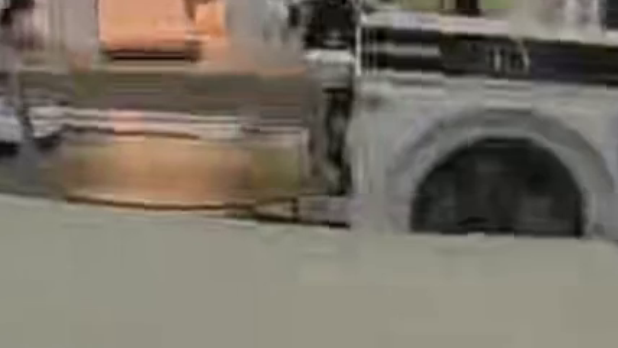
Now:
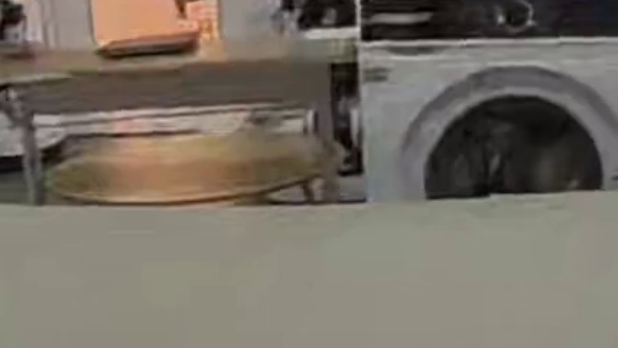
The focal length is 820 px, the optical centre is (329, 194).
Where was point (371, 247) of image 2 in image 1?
[359, 270]
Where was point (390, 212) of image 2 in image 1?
[377, 239]
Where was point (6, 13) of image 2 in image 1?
out of view
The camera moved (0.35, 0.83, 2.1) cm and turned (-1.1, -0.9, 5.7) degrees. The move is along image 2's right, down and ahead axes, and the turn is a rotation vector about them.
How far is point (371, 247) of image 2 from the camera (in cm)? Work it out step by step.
Same point in image 1: (359, 270)
Lens distortion: small
With the camera's turn undone = (359, 270) rotated by (1.1, 0.9, -5.7) degrees = (378, 250)
Disparity in x = 378 − 371 = 7 px, too small to triangulate
Depth by eye ≈ 95.0 cm
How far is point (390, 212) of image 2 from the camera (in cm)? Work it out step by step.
Same point in image 1: (377, 239)
Lens distortion: small
With the camera's turn undone = (377, 239) rotated by (1.1, 0.9, -5.7) degrees = (393, 218)
Disparity in y = 218 − 212 = 6 px, too small to triangulate
Depth by eye ≈ 108.6 cm
